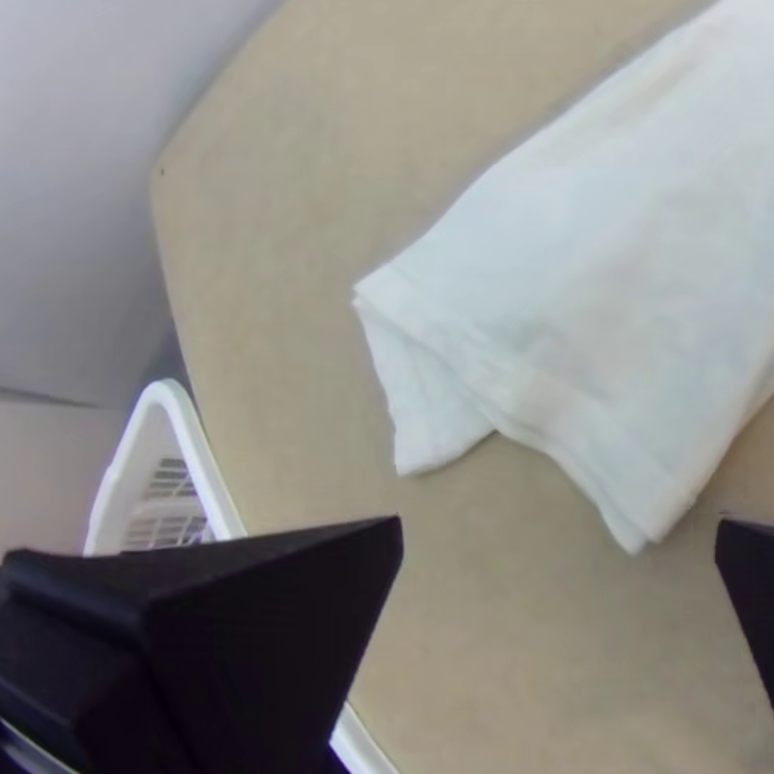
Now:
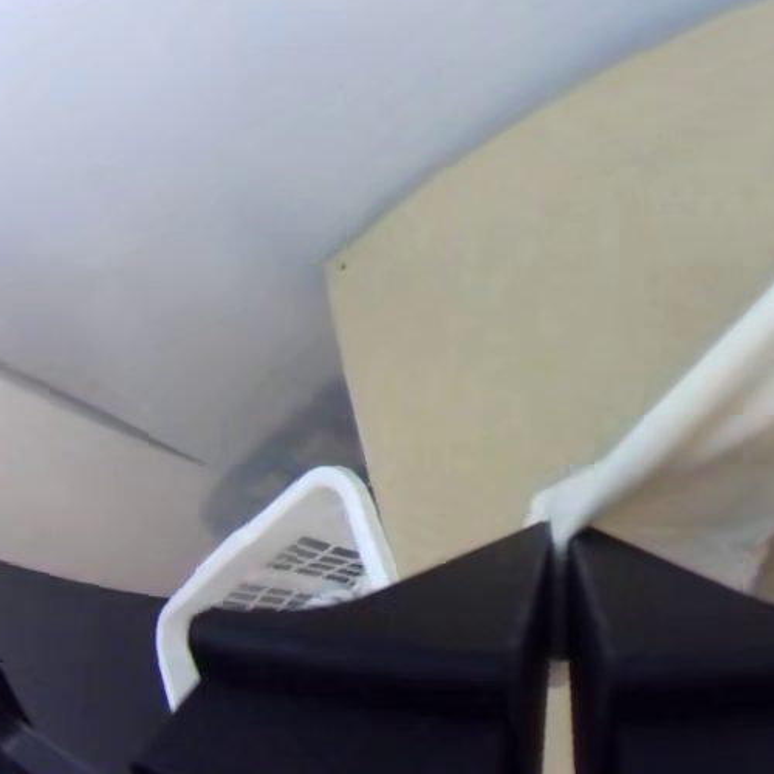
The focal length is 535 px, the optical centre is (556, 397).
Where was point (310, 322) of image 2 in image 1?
[156, 236]
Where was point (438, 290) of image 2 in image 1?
[235, 167]
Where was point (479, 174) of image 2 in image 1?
[276, 37]
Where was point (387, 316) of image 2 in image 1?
[195, 209]
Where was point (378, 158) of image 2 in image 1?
[178, 52]
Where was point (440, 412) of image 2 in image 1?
[238, 298]
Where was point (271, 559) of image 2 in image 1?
[146, 490]
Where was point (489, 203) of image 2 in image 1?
[282, 63]
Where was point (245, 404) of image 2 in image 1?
[120, 336]
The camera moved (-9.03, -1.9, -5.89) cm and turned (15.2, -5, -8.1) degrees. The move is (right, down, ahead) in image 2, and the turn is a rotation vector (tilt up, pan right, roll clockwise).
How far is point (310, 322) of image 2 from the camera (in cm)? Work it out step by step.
Match in image 1: (156, 236)
Lens distortion: too large to triangulate
Estimated depth ~ 59.4 cm
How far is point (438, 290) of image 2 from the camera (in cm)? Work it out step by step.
Match in image 1: (235, 167)
Lens distortion: too large to triangulate
Estimated depth ~ 43.6 cm
